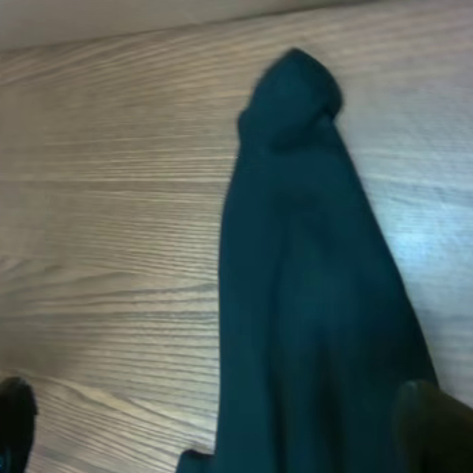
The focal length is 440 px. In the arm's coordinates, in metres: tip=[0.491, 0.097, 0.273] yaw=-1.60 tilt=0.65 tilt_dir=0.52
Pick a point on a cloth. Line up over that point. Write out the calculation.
Cloth: at (323, 349)
Going straight down, the gripper lands at: (342, 323)
Gap right in the picture ≈ -0.015 m
Gap up in the picture ≈ -0.020 m
Picture right, in the arm's axes = (cos(yaw), sin(yaw)) = (cos(-1.60), sin(-1.60)) = (-0.029, -1.000)
Picture up, in the arm's axes = (-sin(yaw), cos(yaw)) = (1.000, -0.029)
Move = gap right * picture right + gap up * picture up = -0.015 * (-0.029, -1.000) + (-0.020) * (1.000, -0.029) = (-0.020, 0.016) m
Goal = tip + move = (0.491, 0.097) + (-0.020, 0.016) = (0.471, 0.113) m
Distance to move = sqrt((-0.020)^2 + 0.016^2) = 0.026 m
Lined up before the move (within 0.02 m)? 0.026 >= 0.02, so no
